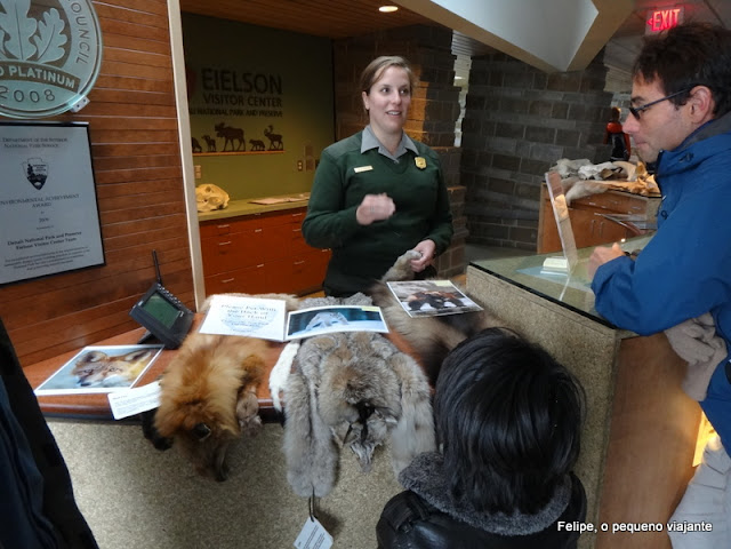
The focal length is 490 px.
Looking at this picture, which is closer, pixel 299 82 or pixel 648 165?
pixel 648 165

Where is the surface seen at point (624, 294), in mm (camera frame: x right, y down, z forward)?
(555, 43, 1060)

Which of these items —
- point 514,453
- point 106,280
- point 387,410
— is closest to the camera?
point 514,453

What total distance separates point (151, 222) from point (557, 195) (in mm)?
1233

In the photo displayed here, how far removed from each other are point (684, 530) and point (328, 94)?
5.02m

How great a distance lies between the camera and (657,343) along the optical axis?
1.21 meters

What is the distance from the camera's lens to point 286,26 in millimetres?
4777

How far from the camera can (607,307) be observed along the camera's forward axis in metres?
1.10

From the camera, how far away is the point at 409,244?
2023 millimetres

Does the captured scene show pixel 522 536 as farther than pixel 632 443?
No

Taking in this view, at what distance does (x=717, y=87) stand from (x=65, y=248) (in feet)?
5.37

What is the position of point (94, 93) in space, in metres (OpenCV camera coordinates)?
(-0.75, -0.50, 1.37)

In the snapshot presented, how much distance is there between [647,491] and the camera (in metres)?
1.38

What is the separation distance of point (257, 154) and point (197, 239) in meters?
3.40

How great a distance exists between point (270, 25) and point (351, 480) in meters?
4.58

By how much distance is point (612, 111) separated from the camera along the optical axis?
6211 millimetres

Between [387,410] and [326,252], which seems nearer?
[387,410]

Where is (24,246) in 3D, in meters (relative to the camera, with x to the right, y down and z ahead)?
(-0.87, -0.07, 1.27)

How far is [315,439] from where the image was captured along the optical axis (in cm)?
114

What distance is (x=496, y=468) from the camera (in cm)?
84

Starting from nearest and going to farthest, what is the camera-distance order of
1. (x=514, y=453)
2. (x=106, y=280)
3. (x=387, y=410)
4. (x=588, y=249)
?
(x=514, y=453) < (x=387, y=410) < (x=106, y=280) < (x=588, y=249)

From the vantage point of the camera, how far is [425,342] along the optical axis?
129cm

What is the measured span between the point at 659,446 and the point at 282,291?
379cm
